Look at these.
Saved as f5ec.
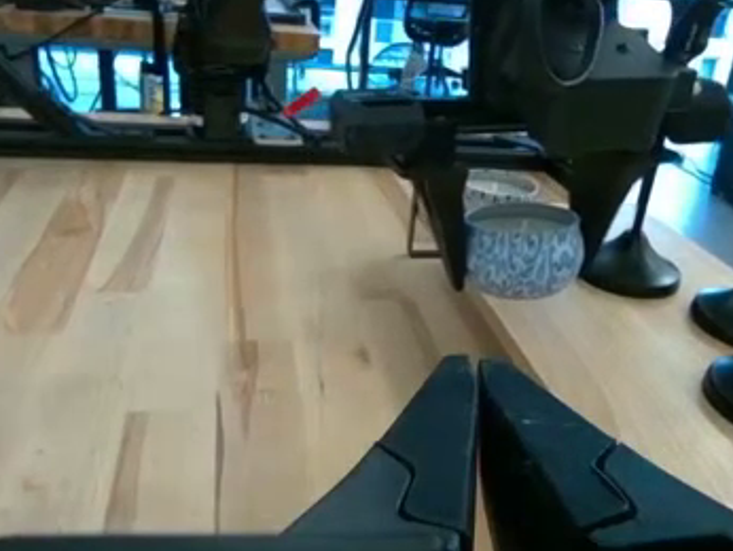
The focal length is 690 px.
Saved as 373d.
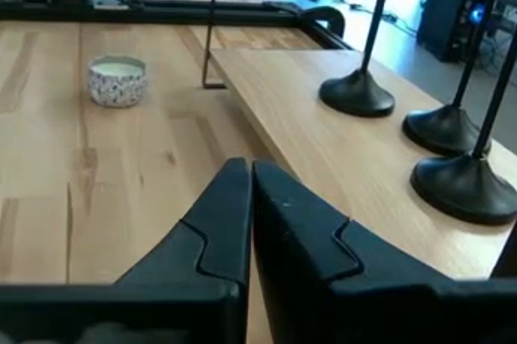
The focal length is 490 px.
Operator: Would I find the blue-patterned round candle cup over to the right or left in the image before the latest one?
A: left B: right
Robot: B: right
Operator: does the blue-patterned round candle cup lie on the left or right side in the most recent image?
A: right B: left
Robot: B: left
